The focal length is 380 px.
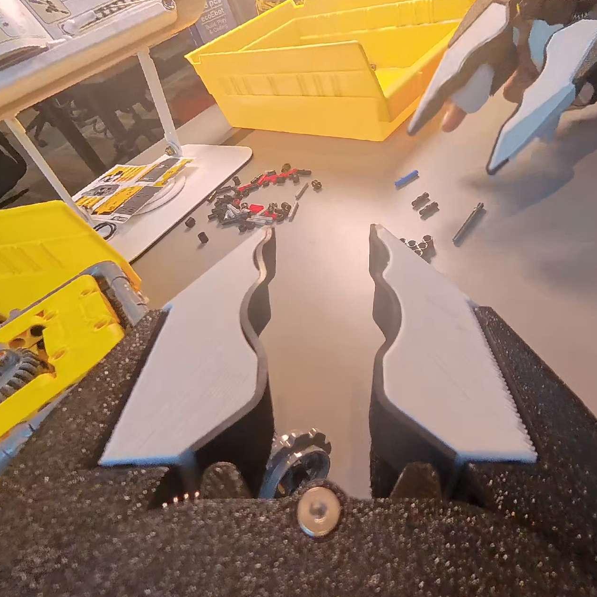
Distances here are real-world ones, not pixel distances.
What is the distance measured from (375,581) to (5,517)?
0.173 ft

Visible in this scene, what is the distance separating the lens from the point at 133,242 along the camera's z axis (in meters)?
0.399

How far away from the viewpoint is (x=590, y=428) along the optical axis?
0.213 ft

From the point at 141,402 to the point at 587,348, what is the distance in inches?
8.15

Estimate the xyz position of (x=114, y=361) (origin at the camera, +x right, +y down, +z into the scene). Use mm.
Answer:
(-38, 13, 85)

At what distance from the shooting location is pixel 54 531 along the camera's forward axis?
0.194 feet

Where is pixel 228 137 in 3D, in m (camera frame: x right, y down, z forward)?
(-0.096, -0.228, 0.525)

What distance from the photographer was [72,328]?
6.00 inches

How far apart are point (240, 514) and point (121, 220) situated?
42.6 centimetres

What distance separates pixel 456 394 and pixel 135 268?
0.356 m

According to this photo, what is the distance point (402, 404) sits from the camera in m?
0.072

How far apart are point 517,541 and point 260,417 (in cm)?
4.5

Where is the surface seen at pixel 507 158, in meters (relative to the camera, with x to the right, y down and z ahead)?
(0.133, -0.089, 0.224)

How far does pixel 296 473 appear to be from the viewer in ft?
0.559

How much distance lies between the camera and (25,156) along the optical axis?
2.992m

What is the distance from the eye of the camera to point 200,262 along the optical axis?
34.6cm

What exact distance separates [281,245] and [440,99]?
16.7 centimetres

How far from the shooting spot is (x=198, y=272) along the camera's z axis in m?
0.338
